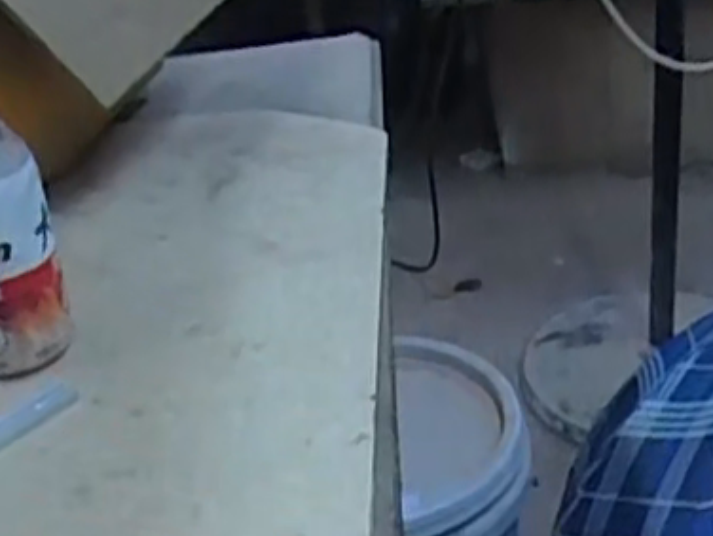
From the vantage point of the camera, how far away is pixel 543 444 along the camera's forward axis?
1.584m

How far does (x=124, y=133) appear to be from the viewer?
99.2 cm

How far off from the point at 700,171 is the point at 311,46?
4.327ft

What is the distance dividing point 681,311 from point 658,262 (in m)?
0.242

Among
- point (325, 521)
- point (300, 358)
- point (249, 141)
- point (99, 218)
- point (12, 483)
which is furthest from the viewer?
point (249, 141)

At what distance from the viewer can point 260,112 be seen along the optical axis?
3.311ft

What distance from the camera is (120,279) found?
0.776 metres

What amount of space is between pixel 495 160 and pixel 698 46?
70.2cm

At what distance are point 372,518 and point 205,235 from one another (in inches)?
11.98

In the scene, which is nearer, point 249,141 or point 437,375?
point 249,141

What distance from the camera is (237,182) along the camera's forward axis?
88.0 centimetres

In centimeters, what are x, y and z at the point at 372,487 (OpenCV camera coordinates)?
(0.8, 11.2, 58.4)

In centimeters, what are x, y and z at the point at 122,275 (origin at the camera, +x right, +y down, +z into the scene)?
(-15.8, 0.5, 78.1)

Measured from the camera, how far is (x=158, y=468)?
1.985 ft

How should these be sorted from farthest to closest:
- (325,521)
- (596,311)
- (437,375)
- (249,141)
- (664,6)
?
(596,311)
(664,6)
(437,375)
(249,141)
(325,521)

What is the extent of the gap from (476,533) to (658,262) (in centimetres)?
75.0

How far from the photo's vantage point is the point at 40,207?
0.664m

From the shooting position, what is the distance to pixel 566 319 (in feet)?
5.988

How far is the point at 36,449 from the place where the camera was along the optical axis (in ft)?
2.082

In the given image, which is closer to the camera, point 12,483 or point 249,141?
point 12,483

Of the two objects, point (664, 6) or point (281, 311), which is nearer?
point (281, 311)

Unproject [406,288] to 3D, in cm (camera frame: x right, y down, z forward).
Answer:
(8.6, 3.6, 194.7)

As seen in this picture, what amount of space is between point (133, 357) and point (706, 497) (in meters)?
0.408
